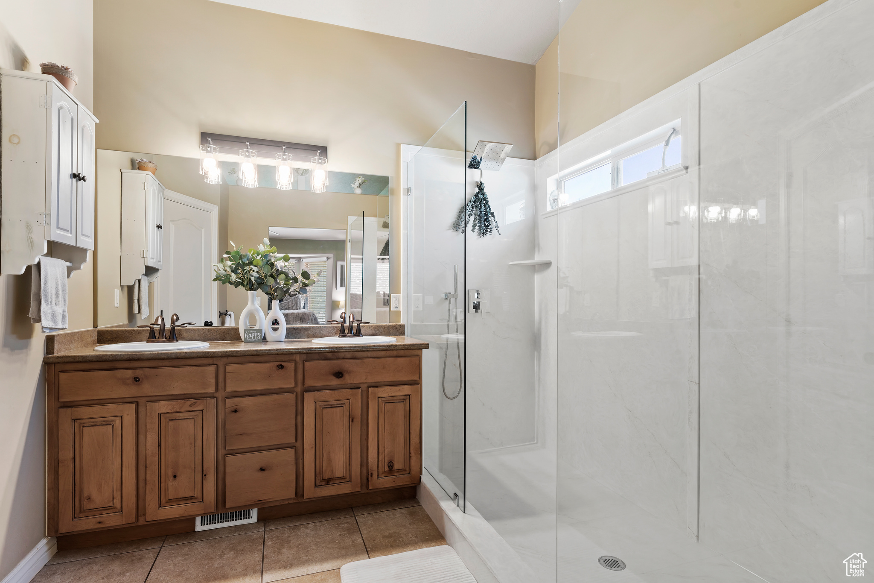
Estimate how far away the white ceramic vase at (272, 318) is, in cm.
246.1
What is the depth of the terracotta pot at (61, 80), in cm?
181.3
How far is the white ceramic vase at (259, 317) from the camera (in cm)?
242.6
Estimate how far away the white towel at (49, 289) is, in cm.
173.7
